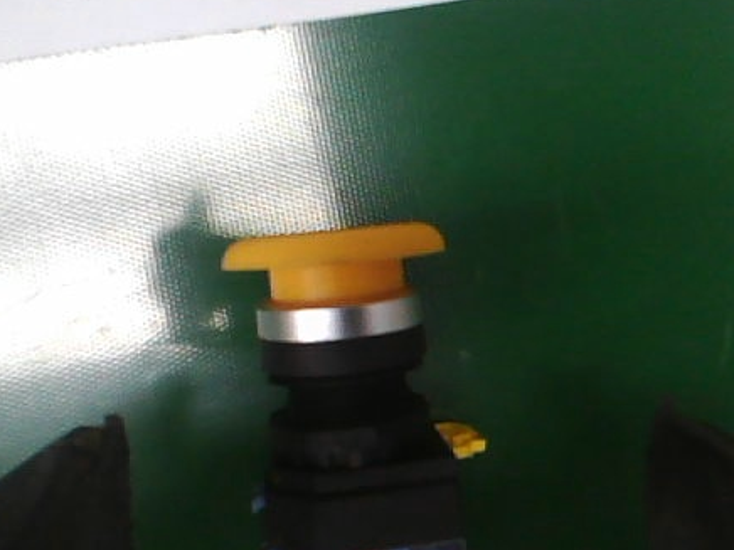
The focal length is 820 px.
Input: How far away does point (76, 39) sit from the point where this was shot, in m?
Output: 0.222 m.
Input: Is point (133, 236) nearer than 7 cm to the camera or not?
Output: No.
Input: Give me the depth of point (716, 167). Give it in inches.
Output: 6.6 in.
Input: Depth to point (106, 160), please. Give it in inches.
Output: 6.6 in.
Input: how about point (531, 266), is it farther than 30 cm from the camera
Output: No.
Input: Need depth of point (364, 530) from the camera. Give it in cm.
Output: 12.5 cm.
